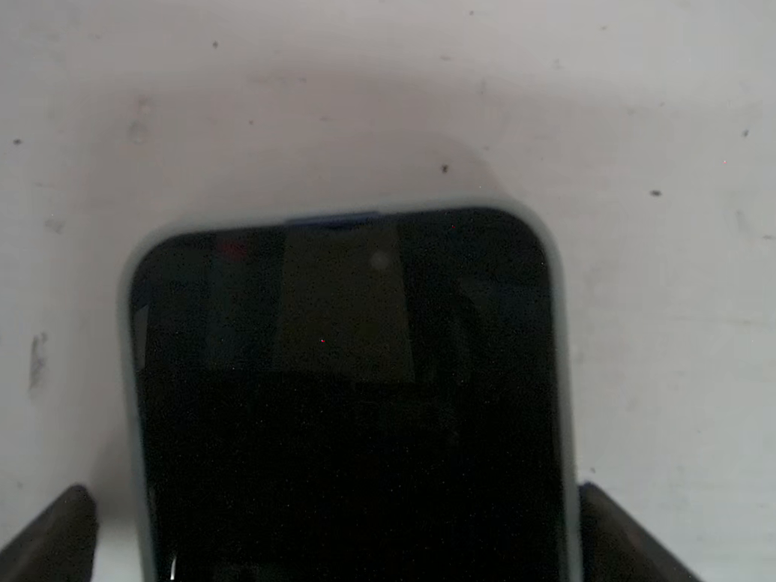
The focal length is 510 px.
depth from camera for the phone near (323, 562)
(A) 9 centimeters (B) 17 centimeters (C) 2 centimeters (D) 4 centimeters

A

